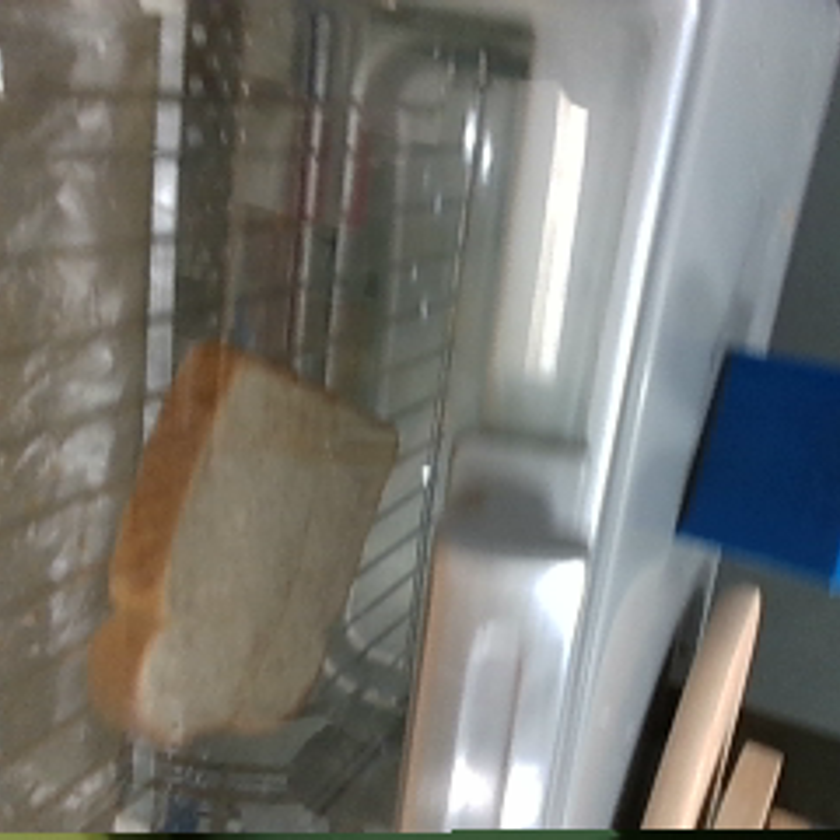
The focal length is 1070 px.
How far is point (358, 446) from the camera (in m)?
0.310
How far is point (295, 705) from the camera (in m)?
0.313
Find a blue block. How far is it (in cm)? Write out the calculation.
Pixel: (792, 432)
Edges: (778, 565), (834, 370)
Span in pixels = sqrt((834 - 778)^2 + (565 - 370)^2) = 203 px
Real span: about 4.7 cm
Distance from the camera = focal length * real span / span in pixels = 1070 * 4.7 / 203 = 24.8 cm
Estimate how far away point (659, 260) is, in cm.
17.8
